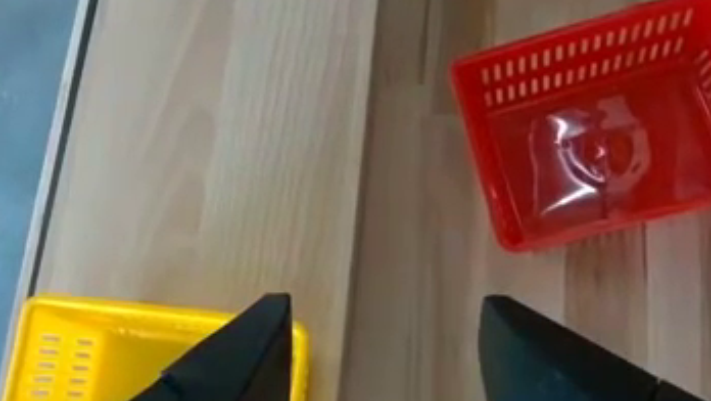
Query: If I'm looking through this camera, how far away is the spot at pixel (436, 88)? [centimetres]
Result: approx. 43.0 cm
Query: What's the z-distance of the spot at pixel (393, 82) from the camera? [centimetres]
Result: approx. 43.7 cm
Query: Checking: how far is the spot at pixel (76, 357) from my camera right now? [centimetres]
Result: approx. 35.9 cm
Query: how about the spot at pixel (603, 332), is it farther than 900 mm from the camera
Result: no
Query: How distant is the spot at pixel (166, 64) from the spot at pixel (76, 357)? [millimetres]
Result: approx. 188 mm
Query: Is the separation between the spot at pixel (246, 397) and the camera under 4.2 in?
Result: yes
